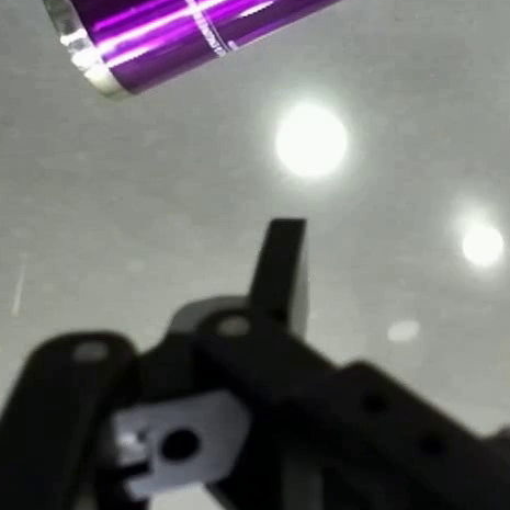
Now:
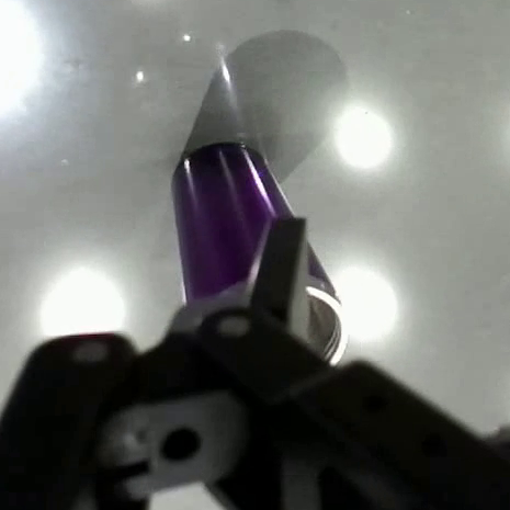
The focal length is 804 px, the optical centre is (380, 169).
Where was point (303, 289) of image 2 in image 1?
on the gripper
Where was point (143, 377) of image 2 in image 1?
on the gripper
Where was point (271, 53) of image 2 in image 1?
out of view
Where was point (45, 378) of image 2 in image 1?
on the gripper
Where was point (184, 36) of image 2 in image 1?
out of view
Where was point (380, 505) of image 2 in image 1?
on the gripper
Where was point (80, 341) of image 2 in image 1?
on the gripper
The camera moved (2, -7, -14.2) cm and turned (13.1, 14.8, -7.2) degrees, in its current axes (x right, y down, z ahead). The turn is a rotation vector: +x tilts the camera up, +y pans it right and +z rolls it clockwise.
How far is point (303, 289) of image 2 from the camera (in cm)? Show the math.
Same point in image 1: it moves with the camera, so can't triangulate
Estimated depth ~ 13.6 cm
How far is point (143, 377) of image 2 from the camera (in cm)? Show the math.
Same point in image 1: it moves with the camera, so can't triangulate
Estimated depth ~ 10.9 cm
